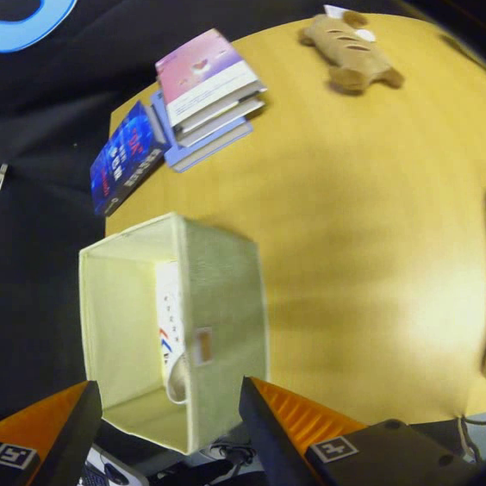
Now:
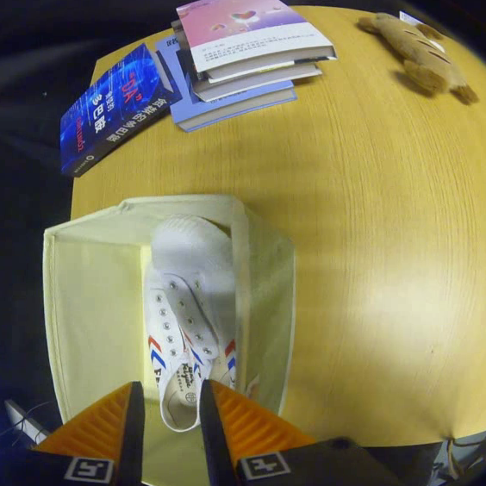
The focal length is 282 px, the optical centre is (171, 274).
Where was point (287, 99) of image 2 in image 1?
[245, 133]
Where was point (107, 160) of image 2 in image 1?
[127, 202]
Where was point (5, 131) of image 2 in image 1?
[47, 180]
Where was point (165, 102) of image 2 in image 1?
[160, 152]
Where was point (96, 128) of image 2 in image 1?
[116, 176]
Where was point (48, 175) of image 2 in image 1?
[88, 217]
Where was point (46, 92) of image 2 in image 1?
[77, 144]
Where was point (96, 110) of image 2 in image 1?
[114, 161]
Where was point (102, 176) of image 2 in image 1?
[126, 214]
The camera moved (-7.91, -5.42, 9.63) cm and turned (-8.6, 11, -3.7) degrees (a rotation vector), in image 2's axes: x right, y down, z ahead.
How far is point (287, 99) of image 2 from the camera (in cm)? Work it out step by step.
In image 1: (245, 133)
Lens distortion: too large to triangulate
Estimated depth ≈ 26.6 cm
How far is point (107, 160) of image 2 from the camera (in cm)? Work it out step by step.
In image 1: (127, 202)
Lens distortion: too large to triangulate
Estimated depth ≈ 44.3 cm
